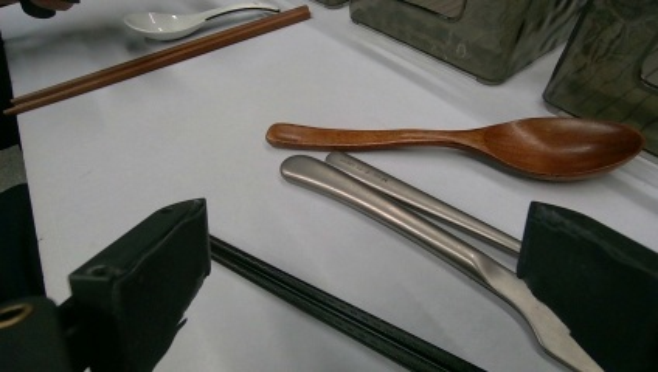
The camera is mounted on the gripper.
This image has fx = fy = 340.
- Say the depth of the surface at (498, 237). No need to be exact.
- 14 centimeters, roughly.
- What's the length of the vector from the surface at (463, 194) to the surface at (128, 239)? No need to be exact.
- Roughly 14 centimeters in a straight line.
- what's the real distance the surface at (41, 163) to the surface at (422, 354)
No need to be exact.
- approx 25 centimeters
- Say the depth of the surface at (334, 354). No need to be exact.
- It's about 12 centimeters away.
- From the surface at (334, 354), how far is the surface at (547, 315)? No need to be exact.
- About 8 centimeters, straight-line.
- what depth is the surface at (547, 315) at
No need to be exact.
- Looks like 12 centimeters.
